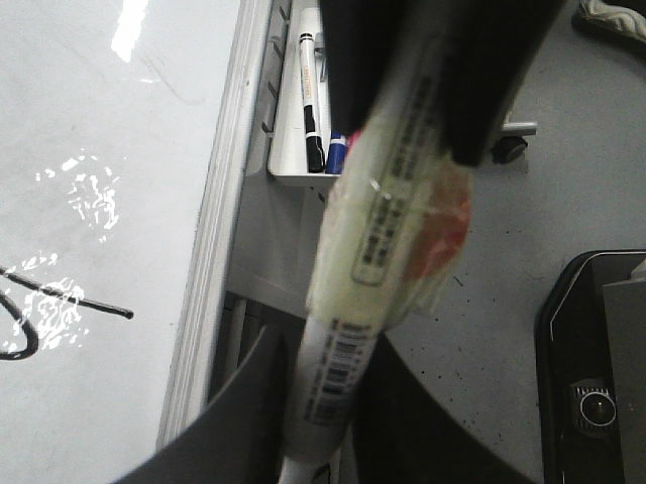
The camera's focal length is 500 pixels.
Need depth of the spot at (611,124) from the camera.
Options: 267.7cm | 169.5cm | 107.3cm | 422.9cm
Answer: 107.3cm
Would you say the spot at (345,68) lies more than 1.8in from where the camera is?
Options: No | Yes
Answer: Yes
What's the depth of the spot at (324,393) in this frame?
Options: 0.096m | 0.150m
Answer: 0.096m
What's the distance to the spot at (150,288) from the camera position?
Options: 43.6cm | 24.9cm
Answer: 24.9cm
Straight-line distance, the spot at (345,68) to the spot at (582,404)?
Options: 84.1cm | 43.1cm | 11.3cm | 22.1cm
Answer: 84.1cm
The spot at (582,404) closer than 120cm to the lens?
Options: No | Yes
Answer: Yes
